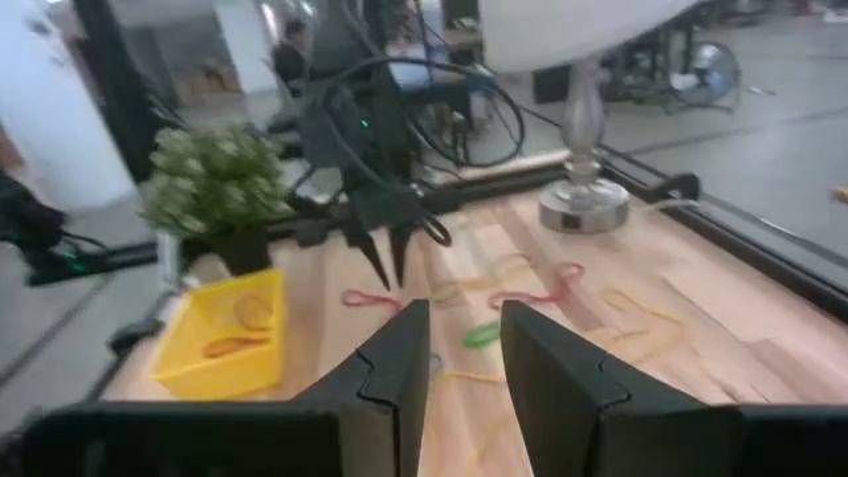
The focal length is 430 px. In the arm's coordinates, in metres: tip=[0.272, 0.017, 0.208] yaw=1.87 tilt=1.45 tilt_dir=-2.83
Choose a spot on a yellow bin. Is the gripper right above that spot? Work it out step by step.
Yellow bin: pixel (228, 365)
Going straight down, the gripper lands: below the image
Offset right in the image ≈ -0.211 m
Offset up in the image ≈ 0.202 m
Image right, in the arm's axes = (cos(yaw), sin(yaw)) = (cos(1.87), sin(1.87)) = (-0.295, 0.956)
Image up, in the arm's axes = (-sin(yaw), cos(yaw)) = (-0.956, -0.295)
Move = offset right · image right + offset up · image up = -0.211 · (-0.295, 0.956) + 0.202 · (-0.956, -0.295) = (-0.131, -0.261) m
Goal = tip + move = (0.272, 0.017) + (-0.131, -0.261) = (0.141, -0.244) m
Length of the move = √((-0.131)² + (-0.261)²) = 0.292 m
Lined up (within 0.02 m)? 0.292 ≥ 0.02, so no
